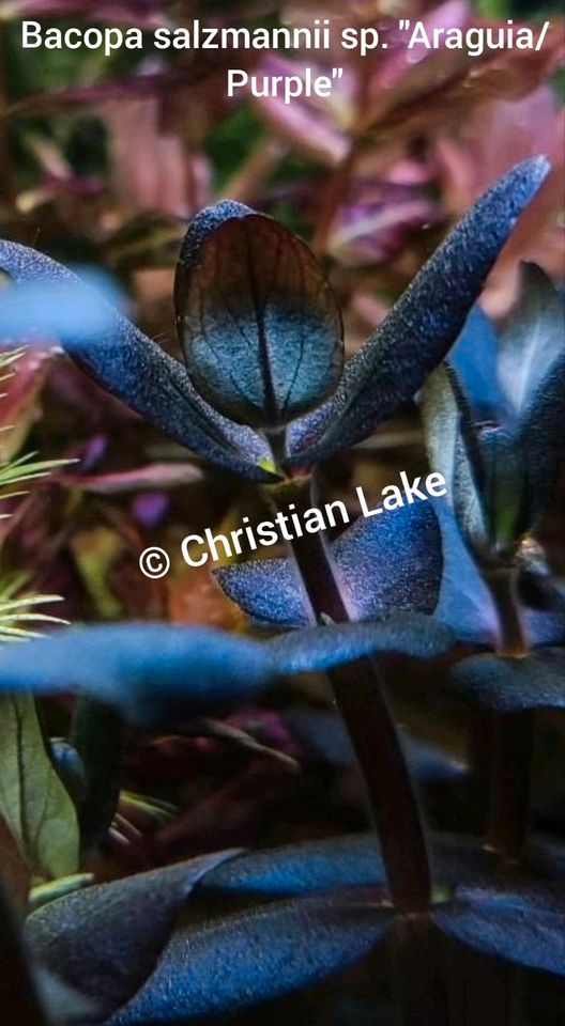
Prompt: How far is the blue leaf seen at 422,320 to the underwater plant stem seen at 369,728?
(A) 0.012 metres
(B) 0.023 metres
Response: (B) 0.023 metres

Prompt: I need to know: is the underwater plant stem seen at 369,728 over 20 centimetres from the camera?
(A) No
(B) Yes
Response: (A) No

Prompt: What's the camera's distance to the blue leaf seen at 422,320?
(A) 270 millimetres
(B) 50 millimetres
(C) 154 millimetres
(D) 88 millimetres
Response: (D) 88 millimetres

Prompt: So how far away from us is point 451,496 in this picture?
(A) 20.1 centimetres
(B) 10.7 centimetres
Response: (B) 10.7 centimetres

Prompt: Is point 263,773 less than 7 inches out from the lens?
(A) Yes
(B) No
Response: (A) Yes

